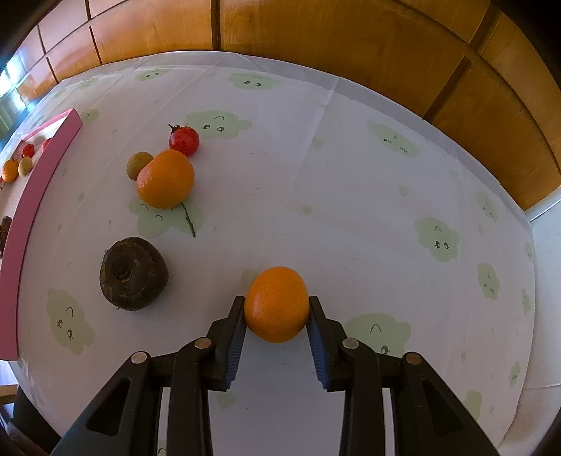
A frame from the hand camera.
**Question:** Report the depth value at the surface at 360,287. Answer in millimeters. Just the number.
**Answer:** 136

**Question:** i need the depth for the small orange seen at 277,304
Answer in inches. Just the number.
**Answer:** 3.8

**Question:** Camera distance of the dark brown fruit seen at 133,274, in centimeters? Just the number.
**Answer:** 10.0

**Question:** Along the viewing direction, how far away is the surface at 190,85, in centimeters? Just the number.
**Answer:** 19.2

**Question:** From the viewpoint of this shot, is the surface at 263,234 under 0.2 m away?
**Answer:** Yes

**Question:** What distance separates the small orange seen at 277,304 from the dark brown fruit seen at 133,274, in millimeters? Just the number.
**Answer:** 81

